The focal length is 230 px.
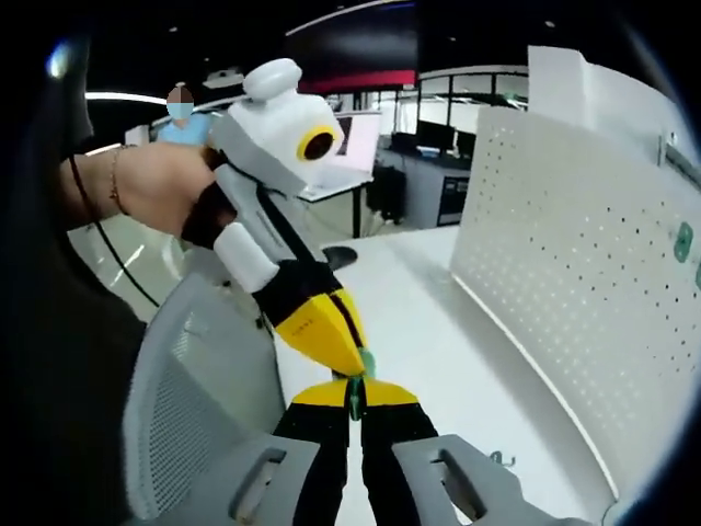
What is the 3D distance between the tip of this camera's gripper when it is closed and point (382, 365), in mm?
211

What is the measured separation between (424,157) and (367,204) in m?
0.941

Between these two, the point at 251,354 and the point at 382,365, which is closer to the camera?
the point at 251,354

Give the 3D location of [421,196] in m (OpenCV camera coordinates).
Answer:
(0.721, -0.811, 2.354)

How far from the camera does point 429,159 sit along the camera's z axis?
226.0cm

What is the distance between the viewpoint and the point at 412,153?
2.435 m

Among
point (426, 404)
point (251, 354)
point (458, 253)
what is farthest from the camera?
point (458, 253)

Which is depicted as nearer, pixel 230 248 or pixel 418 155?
pixel 230 248

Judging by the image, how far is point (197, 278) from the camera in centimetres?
24.4

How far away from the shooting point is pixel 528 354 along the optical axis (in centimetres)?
30.4

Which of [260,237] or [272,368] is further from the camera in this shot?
[272,368]

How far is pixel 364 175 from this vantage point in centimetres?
72.7

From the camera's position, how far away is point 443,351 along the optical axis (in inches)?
13.31

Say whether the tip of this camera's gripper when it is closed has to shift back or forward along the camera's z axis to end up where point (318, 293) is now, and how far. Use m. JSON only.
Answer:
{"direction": "back", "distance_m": 0.019}

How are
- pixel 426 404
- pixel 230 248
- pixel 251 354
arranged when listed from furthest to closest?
pixel 251 354, pixel 426 404, pixel 230 248

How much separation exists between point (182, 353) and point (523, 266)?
18.88 inches

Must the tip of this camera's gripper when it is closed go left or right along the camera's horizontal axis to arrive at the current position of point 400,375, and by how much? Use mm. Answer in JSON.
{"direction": "right", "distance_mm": 54}

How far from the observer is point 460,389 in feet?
0.915

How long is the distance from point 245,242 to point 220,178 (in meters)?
0.040

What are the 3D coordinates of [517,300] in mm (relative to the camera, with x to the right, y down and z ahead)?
(281, 50, 327)

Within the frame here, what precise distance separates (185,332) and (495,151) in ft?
1.689

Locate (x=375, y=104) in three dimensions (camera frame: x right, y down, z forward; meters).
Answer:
(0.532, -4.305, 4.851)

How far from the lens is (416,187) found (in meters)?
2.369

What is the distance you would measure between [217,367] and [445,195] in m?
2.346

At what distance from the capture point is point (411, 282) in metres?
0.483

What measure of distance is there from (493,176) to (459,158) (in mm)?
3001

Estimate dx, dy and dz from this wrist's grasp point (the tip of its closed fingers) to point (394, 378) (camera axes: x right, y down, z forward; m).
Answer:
(0.046, 0.096, 0.173)
